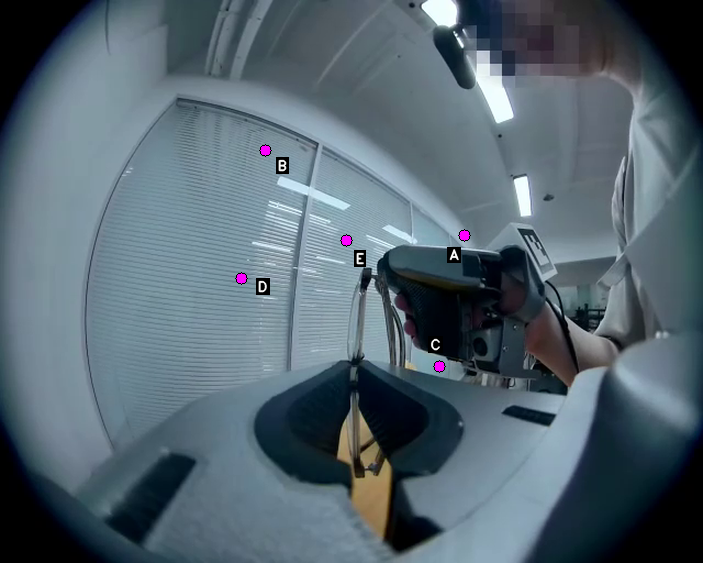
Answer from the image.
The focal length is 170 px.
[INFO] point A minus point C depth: 96.3 centimeters.
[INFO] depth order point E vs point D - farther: Point E.
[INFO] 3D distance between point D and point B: 77.6 centimeters.
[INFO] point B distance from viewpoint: 77.2 centimeters.
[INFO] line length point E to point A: 275.5 centimeters.
